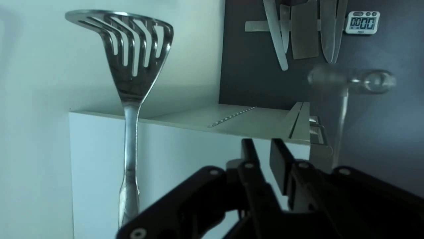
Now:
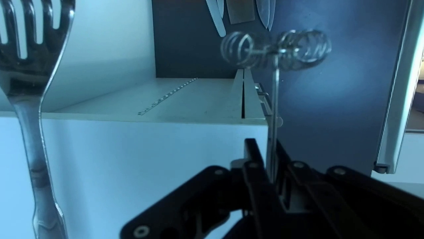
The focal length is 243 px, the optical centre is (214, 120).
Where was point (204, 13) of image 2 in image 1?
[269, 49]
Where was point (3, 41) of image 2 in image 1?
[125, 64]
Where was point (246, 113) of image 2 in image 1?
[293, 135]
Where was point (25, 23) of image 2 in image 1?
[139, 53]
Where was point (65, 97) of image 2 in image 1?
[145, 112]
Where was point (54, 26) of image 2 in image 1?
[156, 56]
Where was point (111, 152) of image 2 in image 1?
[177, 154]
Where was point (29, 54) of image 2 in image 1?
[138, 73]
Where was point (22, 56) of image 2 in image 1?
[134, 74]
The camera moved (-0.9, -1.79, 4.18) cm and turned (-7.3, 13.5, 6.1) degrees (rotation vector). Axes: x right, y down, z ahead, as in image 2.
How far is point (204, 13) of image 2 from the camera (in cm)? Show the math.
In image 1: (269, 49)
Lens distortion: small
With the camera's turn undone = (269, 49) rotated by (7.3, -13.5, -6.1) degrees = (202, 13)
Disparity in x = 202 - 204 = -2 px, too small to triangulate
Estimated depth ≈ 76.3 cm
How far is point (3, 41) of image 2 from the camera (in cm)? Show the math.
In image 1: (125, 64)
Lens distortion: small
With the camera's turn undone = (125, 64) rotated by (7.3, -13.5, -6.1) degrees = (38, 35)
Disparity in x = 38 - 3 = 35 px
Pixels from centre = 38 - 214 = -176 px
Depth = (focal length × move right - pixels from centre × move ahead) / disparity = (243 × (-0.9) - (-176) × 4.18) / 35 = (-218.7 - (-735.68)) / 35 = 516.98 / 35 = 14.8 cm
